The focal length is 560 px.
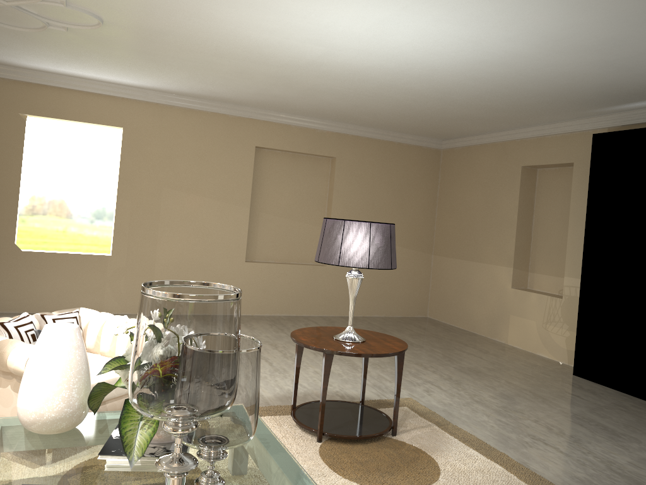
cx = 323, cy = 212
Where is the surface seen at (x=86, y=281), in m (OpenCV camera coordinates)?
(-2.43, 0.70, 5.72)

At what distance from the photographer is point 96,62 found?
16.1ft

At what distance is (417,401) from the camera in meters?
3.81

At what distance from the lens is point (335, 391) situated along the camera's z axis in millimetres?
3872

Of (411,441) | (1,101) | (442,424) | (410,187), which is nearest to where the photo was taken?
(411,441)

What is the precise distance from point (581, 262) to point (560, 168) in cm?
112

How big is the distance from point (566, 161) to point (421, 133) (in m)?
1.99

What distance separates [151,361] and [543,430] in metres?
3.01

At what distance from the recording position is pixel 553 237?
5906mm

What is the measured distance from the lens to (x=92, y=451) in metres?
6.47

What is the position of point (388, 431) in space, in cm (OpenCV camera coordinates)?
(36, 120, 307)

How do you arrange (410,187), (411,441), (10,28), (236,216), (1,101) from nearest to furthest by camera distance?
(411,441)
(10,28)
(1,101)
(236,216)
(410,187)

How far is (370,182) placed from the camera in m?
7.04

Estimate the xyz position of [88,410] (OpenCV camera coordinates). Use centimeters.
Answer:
(-88, 74, 210)

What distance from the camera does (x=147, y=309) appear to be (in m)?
1.23

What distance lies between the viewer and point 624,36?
3178 millimetres

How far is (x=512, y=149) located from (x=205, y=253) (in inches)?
143

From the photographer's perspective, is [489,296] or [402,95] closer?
[402,95]

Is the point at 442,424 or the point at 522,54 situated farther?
the point at 522,54

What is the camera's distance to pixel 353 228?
119 inches

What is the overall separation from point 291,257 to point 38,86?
10.8 ft

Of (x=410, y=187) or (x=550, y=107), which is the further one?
(x=410, y=187)

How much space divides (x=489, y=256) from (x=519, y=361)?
4.80 ft
